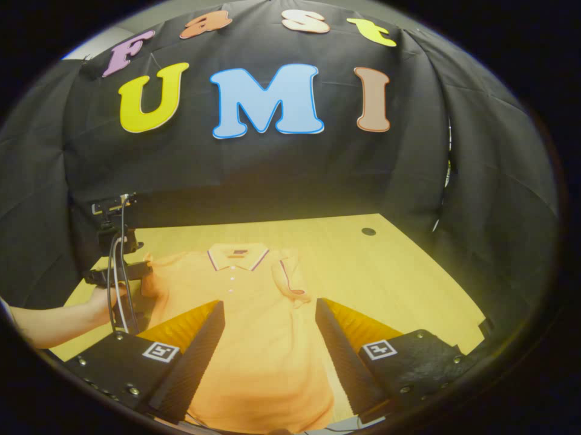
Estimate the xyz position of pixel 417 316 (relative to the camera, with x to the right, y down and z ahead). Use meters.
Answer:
(0.291, 0.241, 0.306)

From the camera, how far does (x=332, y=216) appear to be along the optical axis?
75.4 cm

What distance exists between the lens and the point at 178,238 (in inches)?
22.49

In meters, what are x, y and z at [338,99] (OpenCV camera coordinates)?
(0.170, -0.441, 0.514)

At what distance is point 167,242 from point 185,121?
462 millimetres

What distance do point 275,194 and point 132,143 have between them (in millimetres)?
576

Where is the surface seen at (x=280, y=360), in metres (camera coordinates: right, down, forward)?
(-0.007, 0.269, 0.237)

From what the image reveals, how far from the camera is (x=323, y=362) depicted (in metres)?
0.234

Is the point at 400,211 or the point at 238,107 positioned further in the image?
the point at 400,211

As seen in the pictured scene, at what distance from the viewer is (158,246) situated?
0.515 meters

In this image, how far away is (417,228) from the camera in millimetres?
737

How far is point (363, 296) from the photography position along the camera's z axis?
381mm

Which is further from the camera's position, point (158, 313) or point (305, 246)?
point (305, 246)

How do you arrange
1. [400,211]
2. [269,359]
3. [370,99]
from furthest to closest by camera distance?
[400,211] → [370,99] → [269,359]

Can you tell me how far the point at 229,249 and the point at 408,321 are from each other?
20.27 inches

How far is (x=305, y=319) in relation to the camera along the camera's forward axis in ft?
1.073

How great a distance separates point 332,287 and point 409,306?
0.654 feet

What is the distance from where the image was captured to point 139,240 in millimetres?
531

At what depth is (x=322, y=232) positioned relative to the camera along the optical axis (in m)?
0.642

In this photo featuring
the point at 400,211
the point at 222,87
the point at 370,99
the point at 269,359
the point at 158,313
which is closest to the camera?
the point at 269,359

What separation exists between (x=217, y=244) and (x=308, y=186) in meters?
0.377

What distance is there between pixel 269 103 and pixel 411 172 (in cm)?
60.5

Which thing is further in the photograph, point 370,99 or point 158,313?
point 370,99
